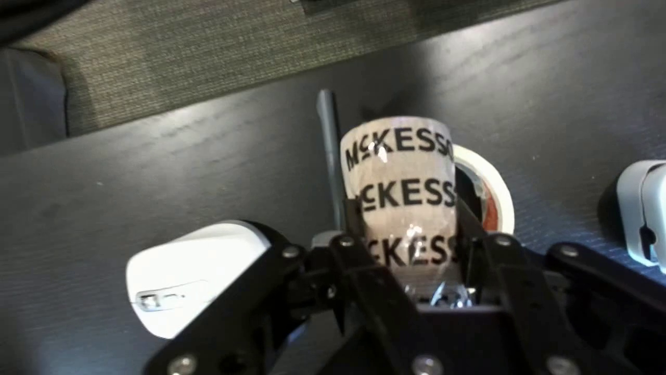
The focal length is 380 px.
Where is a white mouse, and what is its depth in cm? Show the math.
Location: (192, 276)
Edge pixels: (135, 313), (232, 223)
Span in pixels = √((232 − 135)² + (313 − 223)²) = 132 px
Physical span ≈ 7.5 cm
Depth = focal length × physical span ÷ span in pixels = 380 × 7.5 ÷ 132 = 21.6 cm
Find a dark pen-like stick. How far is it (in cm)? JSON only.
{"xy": [329, 136], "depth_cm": 24.2}
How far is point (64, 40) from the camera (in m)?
0.972
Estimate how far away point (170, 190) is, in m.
0.253
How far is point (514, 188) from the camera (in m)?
0.242
